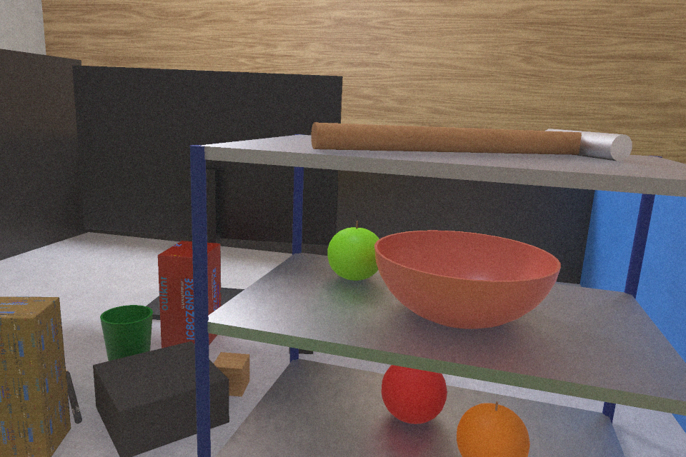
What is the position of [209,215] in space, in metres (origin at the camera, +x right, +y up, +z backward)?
(-0.250, 0.025, -0.951)

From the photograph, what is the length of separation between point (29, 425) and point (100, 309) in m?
0.451

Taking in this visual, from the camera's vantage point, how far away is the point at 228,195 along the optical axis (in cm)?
96.6

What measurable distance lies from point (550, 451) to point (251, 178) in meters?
0.651

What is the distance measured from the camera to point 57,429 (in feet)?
1.944

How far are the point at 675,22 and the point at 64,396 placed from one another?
2895 mm

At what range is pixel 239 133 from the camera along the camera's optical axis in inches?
36.92

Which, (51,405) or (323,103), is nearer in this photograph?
(51,405)

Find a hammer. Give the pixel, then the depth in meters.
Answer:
(469, 140), 0.510 meters

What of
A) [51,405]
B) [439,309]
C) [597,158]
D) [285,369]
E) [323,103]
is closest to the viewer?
[439,309]

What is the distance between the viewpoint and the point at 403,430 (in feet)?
2.090

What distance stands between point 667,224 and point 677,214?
0.108 ft

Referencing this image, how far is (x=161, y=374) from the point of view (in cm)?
64.4

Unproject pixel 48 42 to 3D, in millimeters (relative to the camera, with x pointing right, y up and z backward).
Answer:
(-1915, 1209, -3317)

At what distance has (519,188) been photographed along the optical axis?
124.8 centimetres

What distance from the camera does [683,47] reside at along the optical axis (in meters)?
2.443

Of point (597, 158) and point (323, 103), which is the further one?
point (323, 103)

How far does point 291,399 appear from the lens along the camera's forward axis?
692mm
